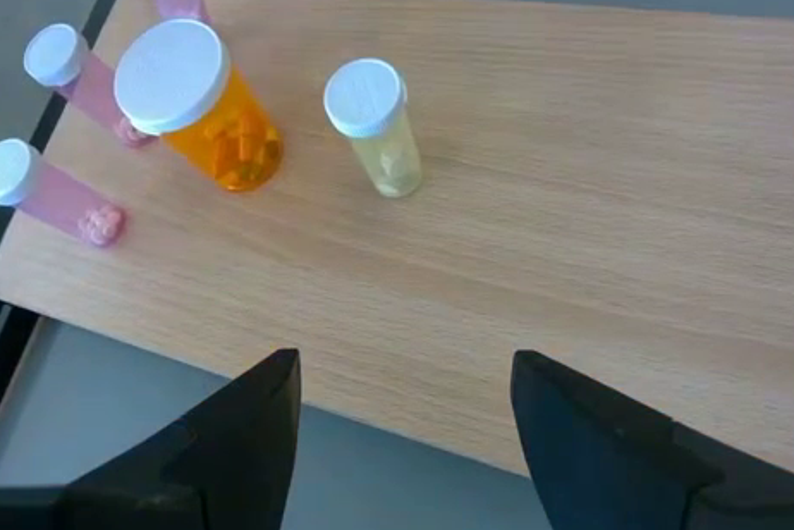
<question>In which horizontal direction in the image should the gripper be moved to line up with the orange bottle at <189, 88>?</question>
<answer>left</answer>
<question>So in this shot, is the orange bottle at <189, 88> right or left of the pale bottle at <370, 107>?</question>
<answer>left</answer>
